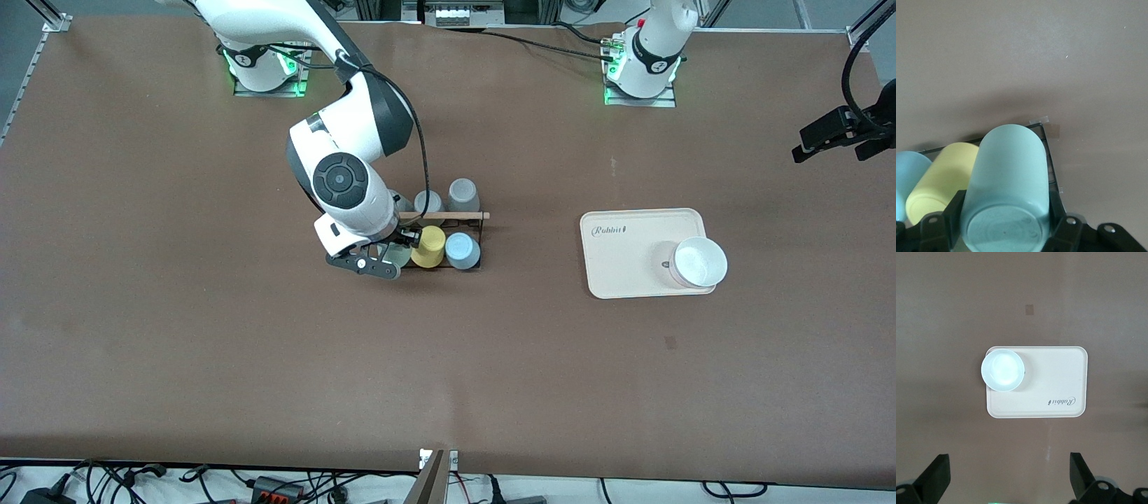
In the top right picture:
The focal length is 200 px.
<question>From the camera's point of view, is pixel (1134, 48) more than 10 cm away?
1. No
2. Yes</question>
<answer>2</answer>
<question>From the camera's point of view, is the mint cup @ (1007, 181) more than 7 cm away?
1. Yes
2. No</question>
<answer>1</answer>
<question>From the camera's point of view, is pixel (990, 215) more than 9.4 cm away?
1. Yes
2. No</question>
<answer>1</answer>
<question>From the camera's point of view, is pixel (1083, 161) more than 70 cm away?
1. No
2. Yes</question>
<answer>1</answer>
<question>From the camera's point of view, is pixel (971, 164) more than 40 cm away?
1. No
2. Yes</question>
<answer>1</answer>
